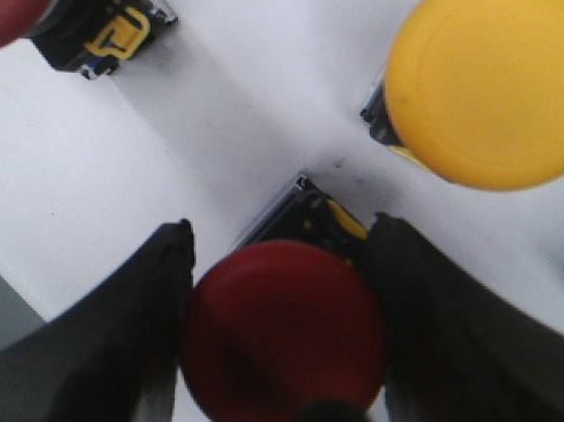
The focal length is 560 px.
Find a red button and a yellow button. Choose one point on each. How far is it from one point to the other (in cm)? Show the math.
Red button: at (283, 334), depth ≈ 10.0 cm
Yellow button: at (504, 81), depth ≈ 9.4 cm
Offset across the image ≈ 5.8 cm
Depth offset = 10.0 - 9.4 = 0.6 cm
Total distance = √(offset across the image² + depth offset²) = √(5.8² + 0.6²) = 5.8 cm
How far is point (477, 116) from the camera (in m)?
0.094
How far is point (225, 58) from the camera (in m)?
0.174
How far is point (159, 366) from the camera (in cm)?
9.6
